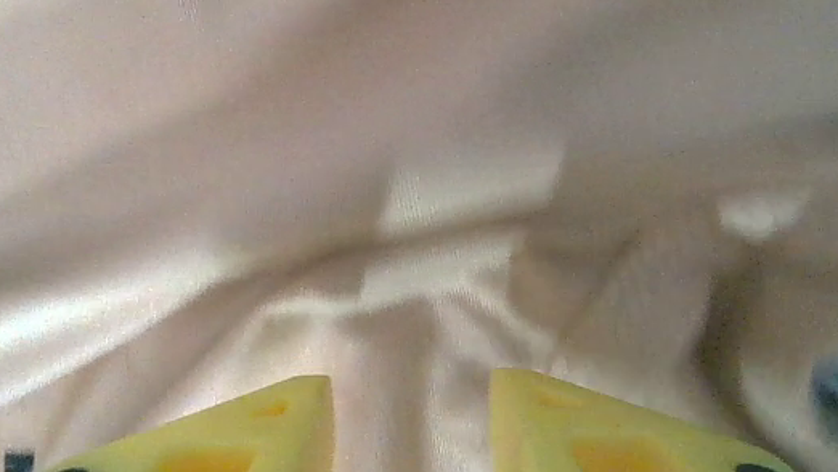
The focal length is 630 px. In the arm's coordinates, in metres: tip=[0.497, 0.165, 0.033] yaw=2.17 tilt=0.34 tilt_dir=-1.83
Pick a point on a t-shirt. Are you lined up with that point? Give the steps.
T-shirt: pixel (291, 20)
Spot straight below the gripper: (430, 355)
Error right in the image ≈ -0.021 m
Error up in the image ≈ 0.057 m
Image right, in the arm's axes = (cos(yaw), sin(yaw)) = (cos(2.17), sin(2.17)) = (-0.564, 0.826)
Image up, in the arm's axes = (-sin(yaw), cos(yaw)) = (-0.826, -0.564)
Move = error right · image right + error up · image up = -0.021 · (-0.564, 0.826) + 0.057 · (-0.826, -0.564) = (-0.035, -0.049) m
Target = tip + move = (0.497, 0.165) + (-0.035, -0.049) = (0.462, 0.116) m
Distance to move = √((-0.035)² + (-0.049)²) = 0.060 m
Lined up (within 0.02 m)? 0.060 ≥ 0.02, so no
